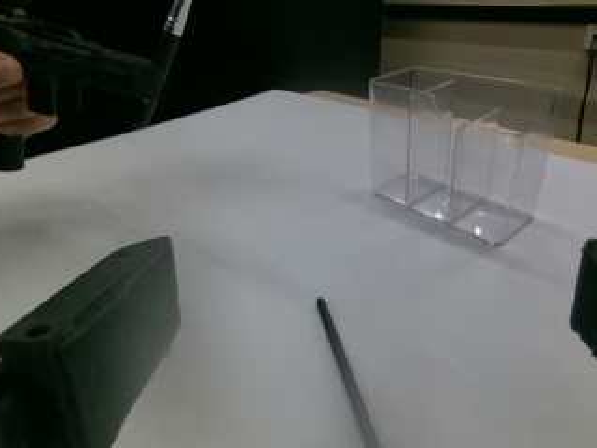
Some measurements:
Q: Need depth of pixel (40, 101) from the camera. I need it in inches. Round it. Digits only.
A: 11
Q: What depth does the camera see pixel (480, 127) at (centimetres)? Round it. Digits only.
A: 25
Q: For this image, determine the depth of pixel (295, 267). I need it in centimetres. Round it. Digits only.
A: 29
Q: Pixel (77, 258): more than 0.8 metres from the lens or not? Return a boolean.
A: false
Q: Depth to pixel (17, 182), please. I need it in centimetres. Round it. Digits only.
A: 47
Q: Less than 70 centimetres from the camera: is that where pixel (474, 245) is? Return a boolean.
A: true
